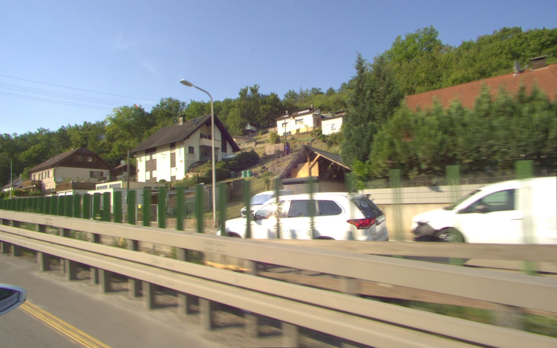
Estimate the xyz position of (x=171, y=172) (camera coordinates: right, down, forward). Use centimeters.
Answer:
(-1588, -92, 4222)

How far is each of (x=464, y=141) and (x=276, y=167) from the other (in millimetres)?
29297

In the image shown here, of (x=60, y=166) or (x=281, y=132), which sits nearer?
(x=60, y=166)

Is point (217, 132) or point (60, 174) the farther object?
point (60, 174)

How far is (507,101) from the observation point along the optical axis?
344 inches

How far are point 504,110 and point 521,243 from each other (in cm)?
434

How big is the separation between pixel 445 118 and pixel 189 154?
36616mm

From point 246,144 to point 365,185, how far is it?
5319 centimetres

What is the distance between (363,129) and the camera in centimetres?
1591

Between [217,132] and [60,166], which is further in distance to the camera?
[60,166]

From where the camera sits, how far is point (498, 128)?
8.85 metres

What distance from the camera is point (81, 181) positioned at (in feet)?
144

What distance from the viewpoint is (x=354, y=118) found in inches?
646

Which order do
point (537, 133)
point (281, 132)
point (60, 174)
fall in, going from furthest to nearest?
point (281, 132), point (60, 174), point (537, 133)

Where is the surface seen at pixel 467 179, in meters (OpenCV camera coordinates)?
(6.67, 0.02, 10.09)

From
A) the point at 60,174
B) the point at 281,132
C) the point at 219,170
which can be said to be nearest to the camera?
the point at 219,170

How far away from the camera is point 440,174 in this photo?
10454mm

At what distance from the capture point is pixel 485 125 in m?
9.18

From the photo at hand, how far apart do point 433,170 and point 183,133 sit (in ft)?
124

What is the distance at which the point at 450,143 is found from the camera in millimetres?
9591

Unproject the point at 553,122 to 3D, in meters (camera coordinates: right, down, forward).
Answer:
(8.01, -1.60, 8.30)

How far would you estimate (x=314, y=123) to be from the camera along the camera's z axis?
2461 inches

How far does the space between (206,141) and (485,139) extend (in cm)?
3848
